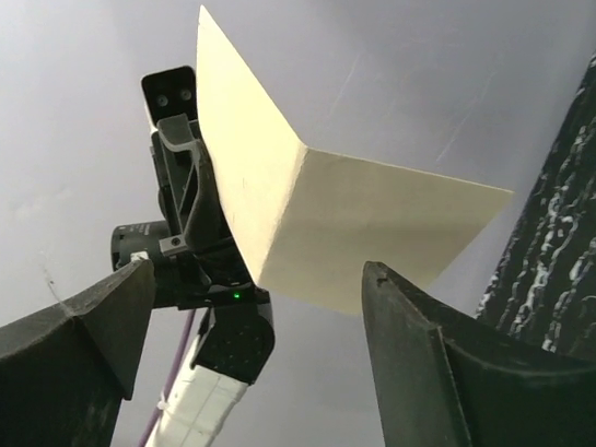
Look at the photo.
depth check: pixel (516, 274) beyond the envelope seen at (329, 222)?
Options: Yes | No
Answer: Yes
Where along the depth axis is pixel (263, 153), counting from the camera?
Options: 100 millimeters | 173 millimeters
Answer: 173 millimeters
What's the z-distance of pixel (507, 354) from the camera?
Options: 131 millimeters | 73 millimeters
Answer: 73 millimeters
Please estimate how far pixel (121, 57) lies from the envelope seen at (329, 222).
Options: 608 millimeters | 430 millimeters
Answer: 608 millimeters
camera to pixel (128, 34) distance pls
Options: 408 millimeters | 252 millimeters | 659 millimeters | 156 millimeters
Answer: 659 millimeters
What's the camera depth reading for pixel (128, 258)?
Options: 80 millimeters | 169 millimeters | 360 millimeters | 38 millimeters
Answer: 360 millimeters
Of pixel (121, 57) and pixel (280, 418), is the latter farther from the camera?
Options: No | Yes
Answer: Yes
